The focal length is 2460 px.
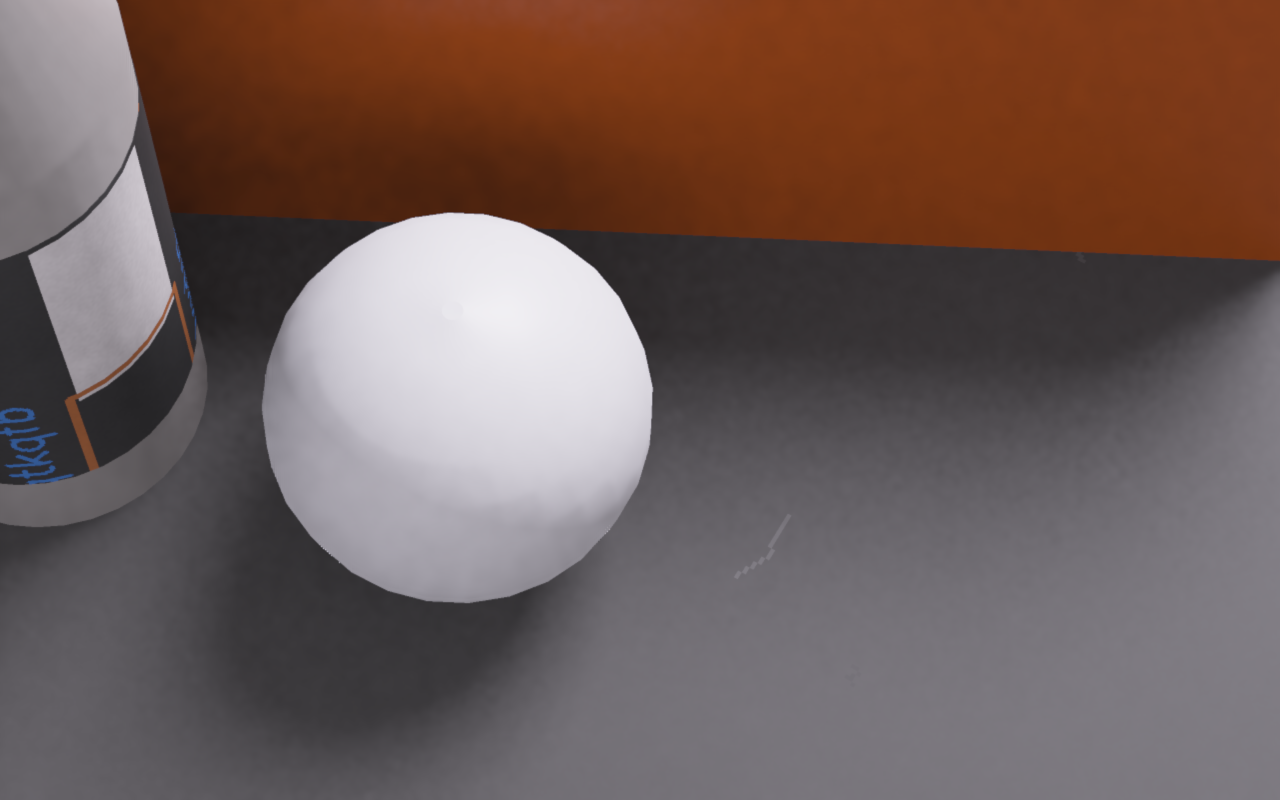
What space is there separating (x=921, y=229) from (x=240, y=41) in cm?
11.6

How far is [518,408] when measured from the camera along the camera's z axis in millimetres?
334

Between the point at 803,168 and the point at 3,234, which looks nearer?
the point at 3,234

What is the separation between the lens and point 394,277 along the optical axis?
13.37 inches

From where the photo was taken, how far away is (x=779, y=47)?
36.2 cm

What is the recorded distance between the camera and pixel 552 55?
14.39 inches

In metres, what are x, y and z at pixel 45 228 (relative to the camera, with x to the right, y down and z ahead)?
(-0.076, -0.022, 0.313)

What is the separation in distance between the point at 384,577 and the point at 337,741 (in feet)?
0.104

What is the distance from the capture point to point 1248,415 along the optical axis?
1.301 ft

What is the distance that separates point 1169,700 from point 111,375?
16.5 centimetres

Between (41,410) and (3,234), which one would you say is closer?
(3,234)

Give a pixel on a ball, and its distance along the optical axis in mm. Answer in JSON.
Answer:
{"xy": [457, 408], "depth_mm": 332}

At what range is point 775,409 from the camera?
1.293 feet

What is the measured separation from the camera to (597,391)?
13.42 inches

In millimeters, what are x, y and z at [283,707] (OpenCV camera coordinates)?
(-53, 46, 367)

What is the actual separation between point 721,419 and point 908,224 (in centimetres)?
4.6

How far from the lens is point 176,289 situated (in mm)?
360

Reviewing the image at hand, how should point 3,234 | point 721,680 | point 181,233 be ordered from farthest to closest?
point 181,233 > point 721,680 > point 3,234
